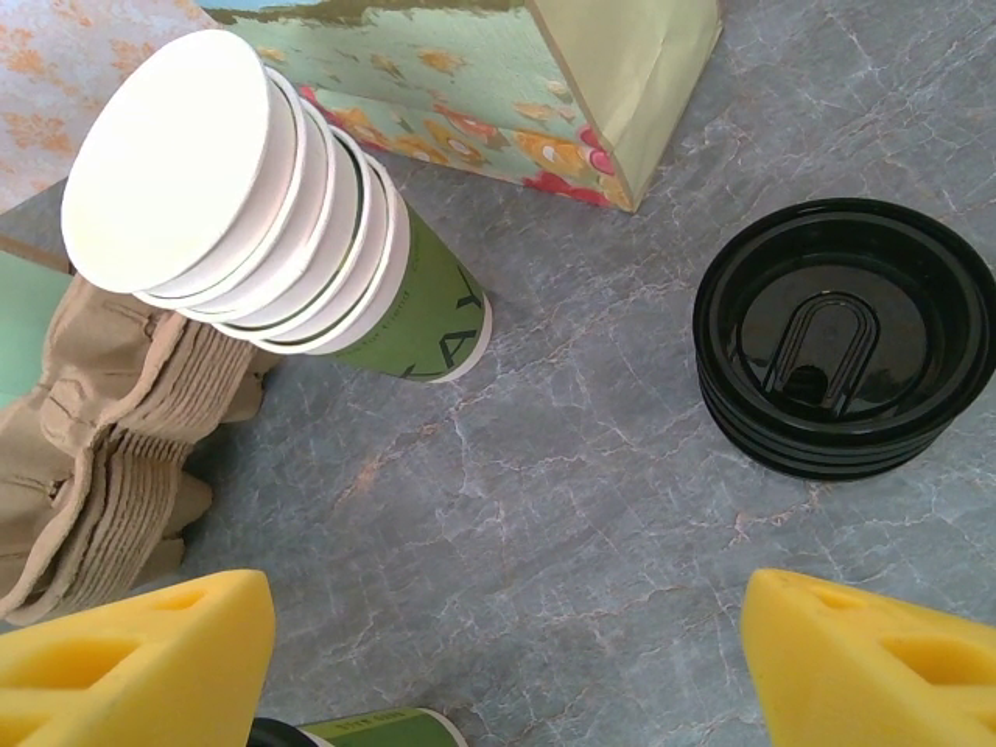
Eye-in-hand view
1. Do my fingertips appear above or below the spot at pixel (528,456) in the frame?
below
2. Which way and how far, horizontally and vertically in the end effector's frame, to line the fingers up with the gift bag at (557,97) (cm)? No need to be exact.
right: 2 cm, then up: 6 cm
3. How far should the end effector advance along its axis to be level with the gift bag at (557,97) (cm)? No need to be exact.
18 cm
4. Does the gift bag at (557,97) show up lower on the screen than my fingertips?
no
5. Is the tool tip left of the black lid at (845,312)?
yes
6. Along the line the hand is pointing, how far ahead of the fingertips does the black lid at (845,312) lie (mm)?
131 mm
